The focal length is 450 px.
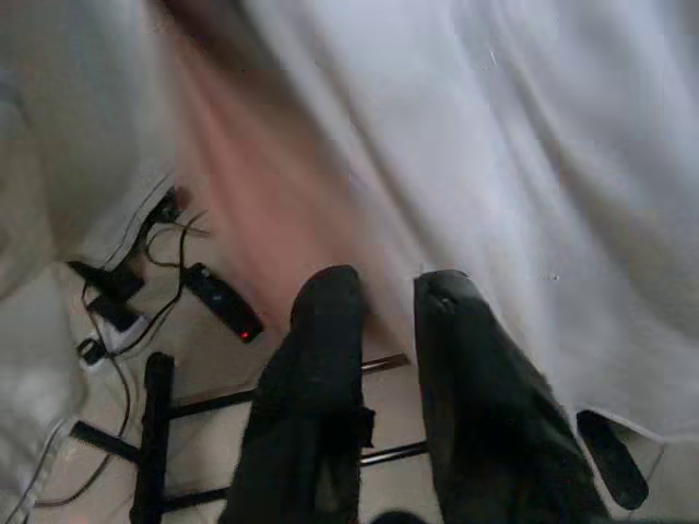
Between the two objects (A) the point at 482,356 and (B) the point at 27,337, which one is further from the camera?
(B) the point at 27,337

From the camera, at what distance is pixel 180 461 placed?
0.765 meters

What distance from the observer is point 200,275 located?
931mm

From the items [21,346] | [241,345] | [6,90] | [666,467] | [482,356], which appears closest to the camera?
[482,356]

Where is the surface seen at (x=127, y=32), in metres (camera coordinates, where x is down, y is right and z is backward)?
(-0.207, -0.202, -0.392)

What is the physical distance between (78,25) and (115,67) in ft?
0.132

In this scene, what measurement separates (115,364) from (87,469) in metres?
0.185

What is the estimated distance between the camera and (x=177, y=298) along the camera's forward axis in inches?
37.40

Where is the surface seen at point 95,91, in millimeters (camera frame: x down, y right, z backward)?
(-155, -233, -397)

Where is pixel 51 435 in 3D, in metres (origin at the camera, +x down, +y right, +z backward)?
(0.179, -0.314, -0.460)

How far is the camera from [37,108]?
346 mm

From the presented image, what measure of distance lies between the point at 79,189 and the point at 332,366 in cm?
43.6

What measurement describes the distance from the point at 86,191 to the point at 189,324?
0.532 meters

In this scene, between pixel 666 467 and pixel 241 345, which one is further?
pixel 241 345

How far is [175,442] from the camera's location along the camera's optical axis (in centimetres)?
78.3

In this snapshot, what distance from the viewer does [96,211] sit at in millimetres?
438

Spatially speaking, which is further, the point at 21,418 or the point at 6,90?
the point at 21,418

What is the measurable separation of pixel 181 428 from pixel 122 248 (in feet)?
1.470

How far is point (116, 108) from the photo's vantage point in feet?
1.373

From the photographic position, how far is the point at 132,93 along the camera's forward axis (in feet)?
1.374

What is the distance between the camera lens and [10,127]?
312 mm

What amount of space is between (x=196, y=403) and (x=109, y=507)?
208 mm

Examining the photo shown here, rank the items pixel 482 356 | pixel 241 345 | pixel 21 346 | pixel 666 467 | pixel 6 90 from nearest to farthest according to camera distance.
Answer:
1. pixel 482 356
2. pixel 6 90
3. pixel 21 346
4. pixel 666 467
5. pixel 241 345
